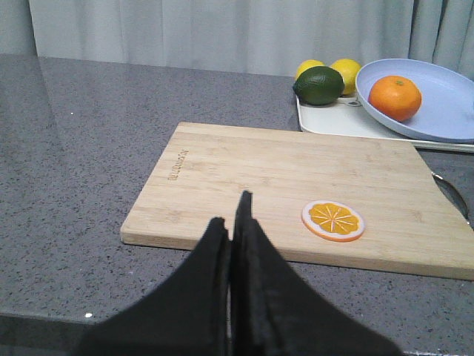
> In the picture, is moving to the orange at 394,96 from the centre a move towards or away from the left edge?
away from
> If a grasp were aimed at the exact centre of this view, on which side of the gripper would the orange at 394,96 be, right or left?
right
